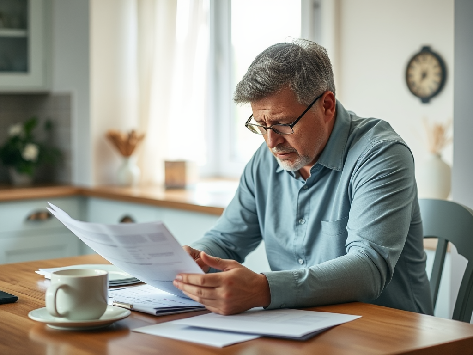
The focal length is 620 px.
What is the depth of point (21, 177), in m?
3.53
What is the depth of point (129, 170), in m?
3.40
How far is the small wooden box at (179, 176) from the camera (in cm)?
326.2
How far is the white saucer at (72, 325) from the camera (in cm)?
109.7
